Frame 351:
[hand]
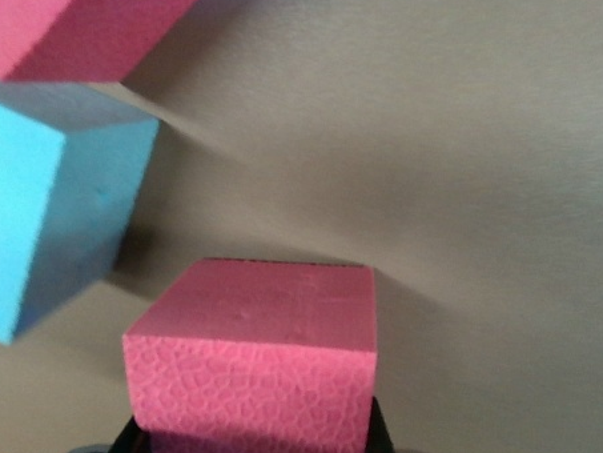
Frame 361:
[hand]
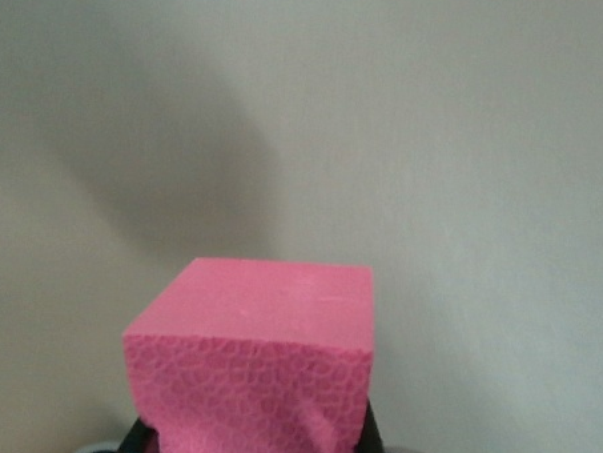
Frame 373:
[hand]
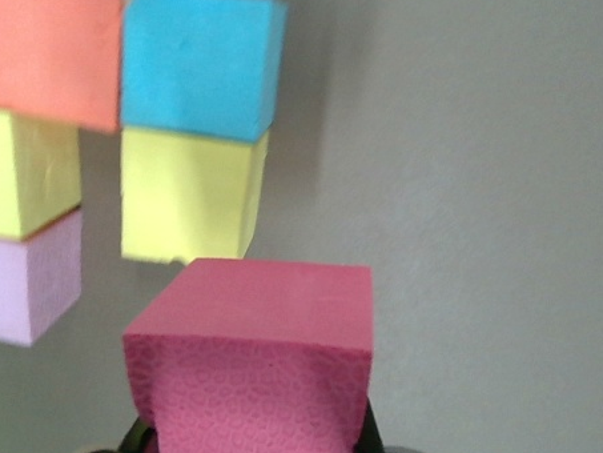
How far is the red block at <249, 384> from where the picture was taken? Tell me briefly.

About 122 mm from the camera.

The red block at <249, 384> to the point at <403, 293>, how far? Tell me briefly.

Just about 199 mm.

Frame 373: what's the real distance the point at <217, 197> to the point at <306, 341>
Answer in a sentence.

The distance is about 129 mm.

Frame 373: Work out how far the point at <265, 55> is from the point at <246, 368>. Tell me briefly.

~140 mm

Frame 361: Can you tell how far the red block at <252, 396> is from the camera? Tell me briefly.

Somewhere near 122 mm.

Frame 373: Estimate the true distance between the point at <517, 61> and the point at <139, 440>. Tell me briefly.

About 242 mm, straight-line.

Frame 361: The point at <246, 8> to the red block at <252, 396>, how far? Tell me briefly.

Around 190 mm, point to point.

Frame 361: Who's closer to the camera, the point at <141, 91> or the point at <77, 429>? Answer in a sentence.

It looks like the point at <141, 91> is nearer.

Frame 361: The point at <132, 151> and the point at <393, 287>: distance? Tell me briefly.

Looks like 154 mm.

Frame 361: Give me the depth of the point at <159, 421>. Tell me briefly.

About 132 mm.

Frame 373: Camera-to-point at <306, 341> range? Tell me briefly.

118 mm or so.

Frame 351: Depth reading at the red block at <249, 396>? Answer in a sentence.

I'd say 122 mm.

